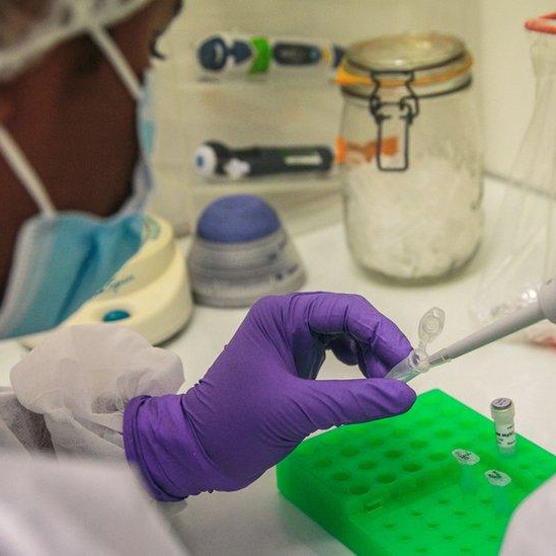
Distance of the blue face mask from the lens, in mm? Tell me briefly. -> 775 mm from the camera.
